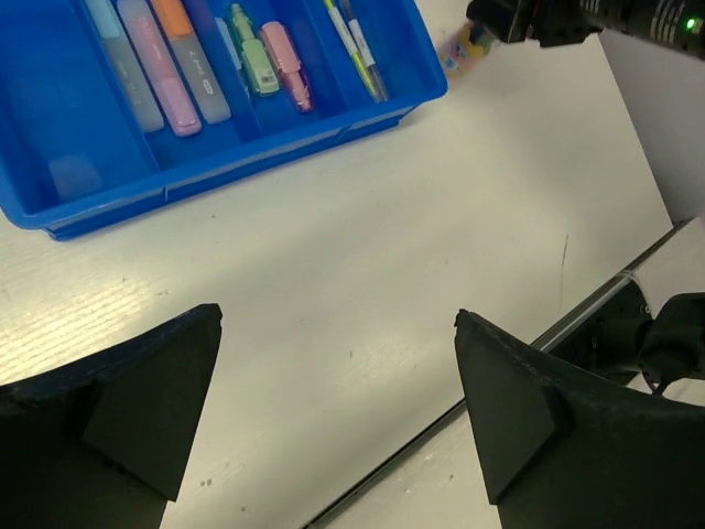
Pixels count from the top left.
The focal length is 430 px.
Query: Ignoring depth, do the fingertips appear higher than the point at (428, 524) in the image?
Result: yes
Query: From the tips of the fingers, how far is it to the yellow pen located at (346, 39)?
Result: 37.3 cm
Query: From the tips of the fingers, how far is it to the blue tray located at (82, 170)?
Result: 29.0 cm
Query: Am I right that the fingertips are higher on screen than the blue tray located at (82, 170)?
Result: no
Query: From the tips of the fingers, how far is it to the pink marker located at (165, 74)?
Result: 30.3 cm
